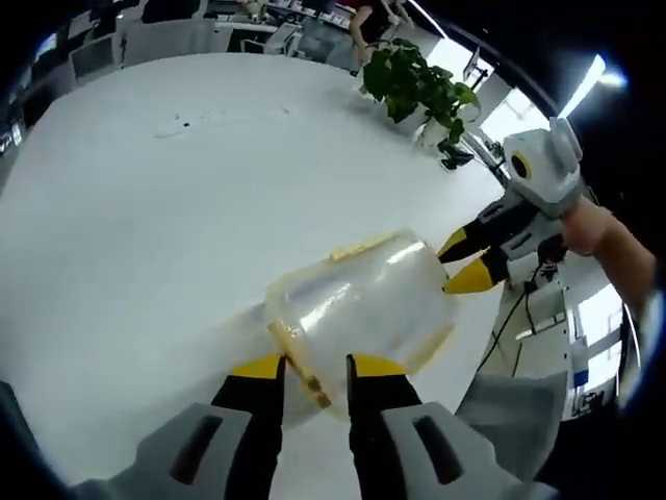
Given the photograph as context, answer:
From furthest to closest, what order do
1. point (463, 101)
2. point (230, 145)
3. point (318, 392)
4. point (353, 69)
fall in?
point (353, 69), point (463, 101), point (230, 145), point (318, 392)

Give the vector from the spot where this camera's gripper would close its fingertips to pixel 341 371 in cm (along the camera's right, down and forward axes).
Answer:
(1.3, 2.5, 0.0)

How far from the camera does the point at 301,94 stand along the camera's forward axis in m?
0.467

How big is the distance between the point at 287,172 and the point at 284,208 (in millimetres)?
69

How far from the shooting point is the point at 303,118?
0.394 metres

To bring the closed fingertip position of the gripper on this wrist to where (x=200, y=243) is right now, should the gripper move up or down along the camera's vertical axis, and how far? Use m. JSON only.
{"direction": "up", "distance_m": 0.059}

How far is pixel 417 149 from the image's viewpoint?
22.65 inches

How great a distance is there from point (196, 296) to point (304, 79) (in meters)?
0.711

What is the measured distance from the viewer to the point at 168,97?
28.0 cm

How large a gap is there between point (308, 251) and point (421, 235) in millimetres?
214

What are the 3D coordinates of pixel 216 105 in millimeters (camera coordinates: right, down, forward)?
(-209, -279, 315)

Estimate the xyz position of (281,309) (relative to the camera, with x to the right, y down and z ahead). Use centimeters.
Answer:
(-2.7, 3.5, 13.0)

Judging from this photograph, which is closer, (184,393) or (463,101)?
(184,393)

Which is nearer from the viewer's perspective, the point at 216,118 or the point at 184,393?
the point at 184,393

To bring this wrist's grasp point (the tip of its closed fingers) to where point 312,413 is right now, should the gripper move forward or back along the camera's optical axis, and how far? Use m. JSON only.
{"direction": "forward", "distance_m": 0.035}

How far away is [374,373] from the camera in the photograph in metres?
0.086

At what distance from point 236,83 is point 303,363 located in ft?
1.922

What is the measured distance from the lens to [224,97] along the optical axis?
338 mm

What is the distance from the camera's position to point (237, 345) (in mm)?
166

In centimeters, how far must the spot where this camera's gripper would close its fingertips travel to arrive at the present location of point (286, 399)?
9.0

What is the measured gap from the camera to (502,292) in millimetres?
412

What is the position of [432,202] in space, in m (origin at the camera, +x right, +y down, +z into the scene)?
(0.232, -0.108, 0.433)

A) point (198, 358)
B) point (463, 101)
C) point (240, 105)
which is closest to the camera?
point (198, 358)

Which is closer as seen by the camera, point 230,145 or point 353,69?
point 230,145

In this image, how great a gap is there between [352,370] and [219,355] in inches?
4.91

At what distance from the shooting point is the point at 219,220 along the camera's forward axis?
214mm

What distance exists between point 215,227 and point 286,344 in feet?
0.494
